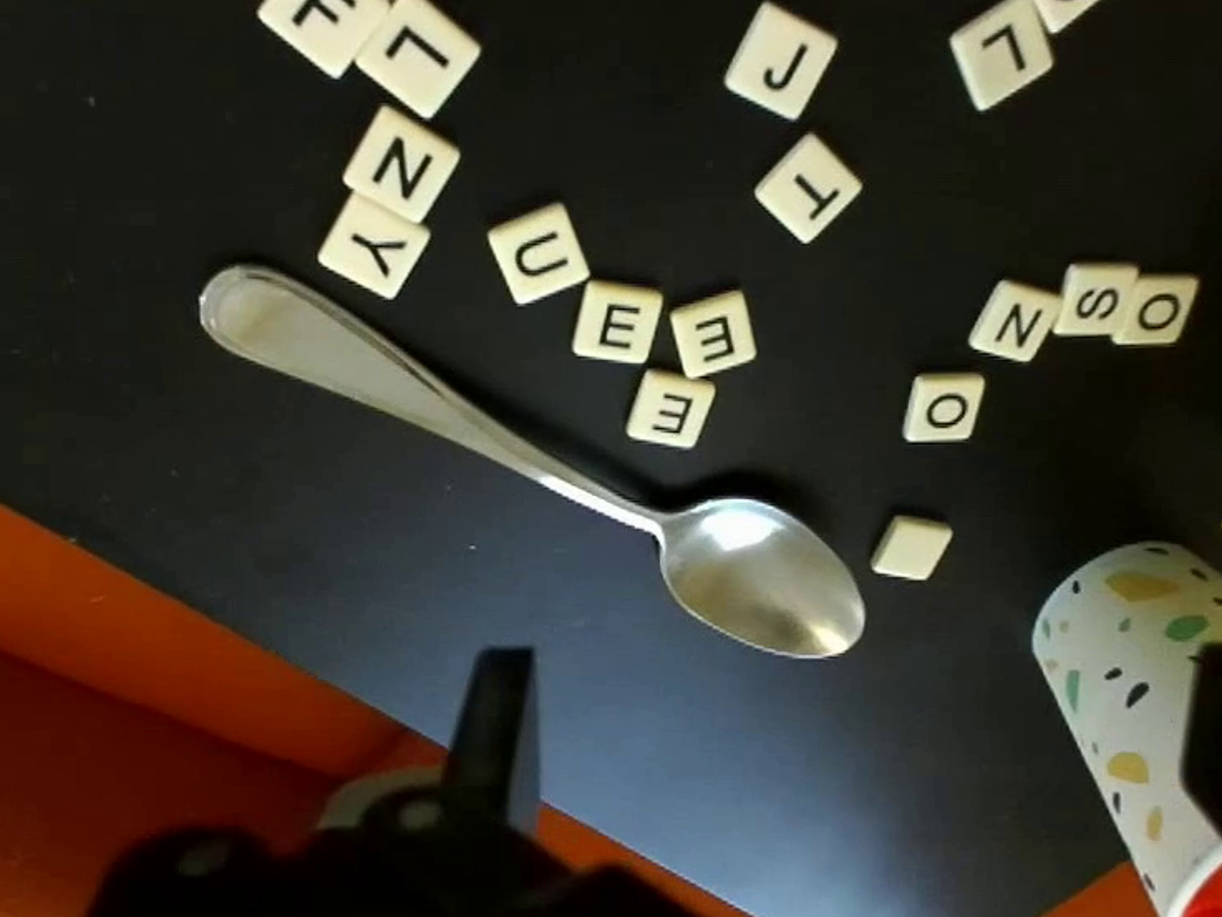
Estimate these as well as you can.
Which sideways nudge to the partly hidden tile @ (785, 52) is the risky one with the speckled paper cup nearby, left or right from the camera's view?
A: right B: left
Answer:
A
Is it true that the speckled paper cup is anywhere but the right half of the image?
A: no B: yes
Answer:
A
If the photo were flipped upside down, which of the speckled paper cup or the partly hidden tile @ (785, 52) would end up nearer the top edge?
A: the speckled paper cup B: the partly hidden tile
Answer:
A
